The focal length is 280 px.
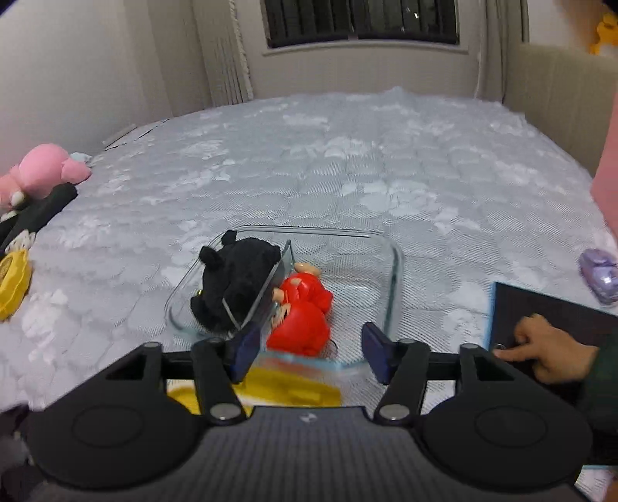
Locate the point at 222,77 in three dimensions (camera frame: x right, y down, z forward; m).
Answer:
(-0.649, -1.382, 1.787)

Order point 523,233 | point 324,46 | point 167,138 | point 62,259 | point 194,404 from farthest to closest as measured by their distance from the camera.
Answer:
point 324,46, point 167,138, point 62,259, point 523,233, point 194,404

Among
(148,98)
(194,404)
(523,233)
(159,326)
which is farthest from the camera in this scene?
(148,98)

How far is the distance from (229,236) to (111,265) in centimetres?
25.3

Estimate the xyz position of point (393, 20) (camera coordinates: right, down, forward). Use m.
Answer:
(0.597, -1.687, 1.426)

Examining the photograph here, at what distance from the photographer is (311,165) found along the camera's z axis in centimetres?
52.1

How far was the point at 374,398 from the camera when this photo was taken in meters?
0.20

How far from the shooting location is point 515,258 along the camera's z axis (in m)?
0.28

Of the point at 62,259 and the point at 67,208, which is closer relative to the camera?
the point at 62,259

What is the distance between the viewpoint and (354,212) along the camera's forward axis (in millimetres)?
383

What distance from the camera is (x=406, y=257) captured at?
309mm

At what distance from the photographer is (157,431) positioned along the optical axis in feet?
0.15

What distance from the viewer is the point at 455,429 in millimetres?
46

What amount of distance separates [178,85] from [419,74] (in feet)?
5.41

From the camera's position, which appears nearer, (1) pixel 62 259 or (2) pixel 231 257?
(2) pixel 231 257

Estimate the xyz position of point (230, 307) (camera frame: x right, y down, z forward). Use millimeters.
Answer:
(-63, 38, 228)

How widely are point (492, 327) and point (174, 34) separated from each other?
7.450 feet

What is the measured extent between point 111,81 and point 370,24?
1719 mm

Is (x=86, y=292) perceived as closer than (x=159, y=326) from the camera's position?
No

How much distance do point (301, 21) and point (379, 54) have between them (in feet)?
2.09

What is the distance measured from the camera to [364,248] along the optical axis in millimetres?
326

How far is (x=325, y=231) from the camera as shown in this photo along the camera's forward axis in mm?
358

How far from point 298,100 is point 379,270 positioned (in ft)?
3.23
